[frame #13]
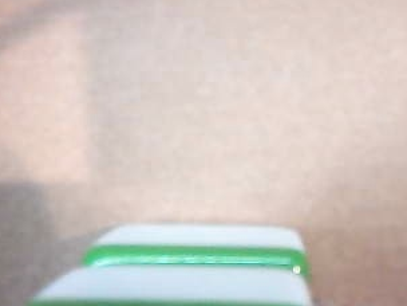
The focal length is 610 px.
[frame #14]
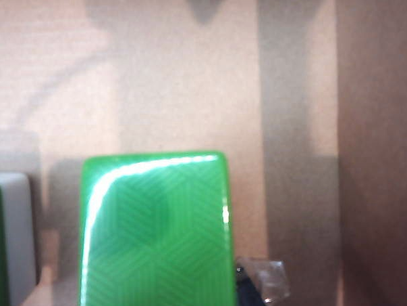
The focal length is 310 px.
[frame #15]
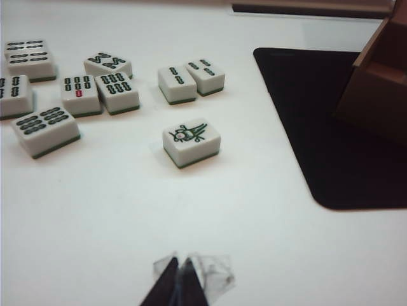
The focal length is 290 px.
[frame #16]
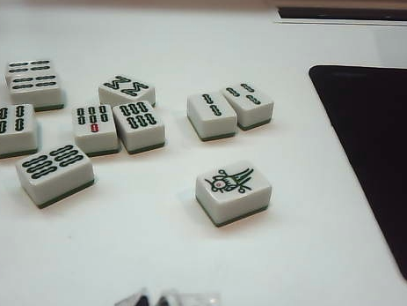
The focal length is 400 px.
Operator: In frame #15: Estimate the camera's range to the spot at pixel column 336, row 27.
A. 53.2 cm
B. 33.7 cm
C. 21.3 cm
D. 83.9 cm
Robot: A
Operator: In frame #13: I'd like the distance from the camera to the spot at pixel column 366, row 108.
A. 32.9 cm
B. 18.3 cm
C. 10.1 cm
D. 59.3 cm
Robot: C
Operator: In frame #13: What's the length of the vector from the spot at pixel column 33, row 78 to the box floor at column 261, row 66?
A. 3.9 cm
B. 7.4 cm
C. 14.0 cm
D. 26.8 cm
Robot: A
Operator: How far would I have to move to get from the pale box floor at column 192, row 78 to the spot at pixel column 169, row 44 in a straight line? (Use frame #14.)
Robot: 1.4 cm
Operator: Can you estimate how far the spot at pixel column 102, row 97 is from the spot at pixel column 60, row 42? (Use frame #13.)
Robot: 1.2 cm
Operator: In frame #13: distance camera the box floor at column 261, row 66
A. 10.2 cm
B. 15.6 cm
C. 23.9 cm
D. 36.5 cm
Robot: A
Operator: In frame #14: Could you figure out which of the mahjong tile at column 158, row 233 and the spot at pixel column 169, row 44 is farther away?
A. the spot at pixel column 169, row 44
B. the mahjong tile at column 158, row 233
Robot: A
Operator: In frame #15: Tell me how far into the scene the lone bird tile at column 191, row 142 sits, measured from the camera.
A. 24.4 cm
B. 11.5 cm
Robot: A
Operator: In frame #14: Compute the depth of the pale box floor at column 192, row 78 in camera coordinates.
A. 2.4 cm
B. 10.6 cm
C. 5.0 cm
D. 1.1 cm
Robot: B
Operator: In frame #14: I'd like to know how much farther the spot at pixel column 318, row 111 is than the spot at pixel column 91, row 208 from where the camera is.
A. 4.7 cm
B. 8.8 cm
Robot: A
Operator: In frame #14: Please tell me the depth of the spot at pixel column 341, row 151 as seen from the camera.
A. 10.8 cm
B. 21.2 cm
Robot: A
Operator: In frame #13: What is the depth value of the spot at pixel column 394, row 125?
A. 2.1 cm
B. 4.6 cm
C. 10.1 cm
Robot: C
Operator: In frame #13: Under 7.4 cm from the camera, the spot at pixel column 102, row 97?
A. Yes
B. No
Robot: B
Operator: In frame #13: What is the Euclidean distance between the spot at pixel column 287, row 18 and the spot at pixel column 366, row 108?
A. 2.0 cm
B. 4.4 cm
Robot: A
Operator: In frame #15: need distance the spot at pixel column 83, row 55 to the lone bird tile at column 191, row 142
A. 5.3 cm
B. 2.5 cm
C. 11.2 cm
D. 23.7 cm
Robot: D
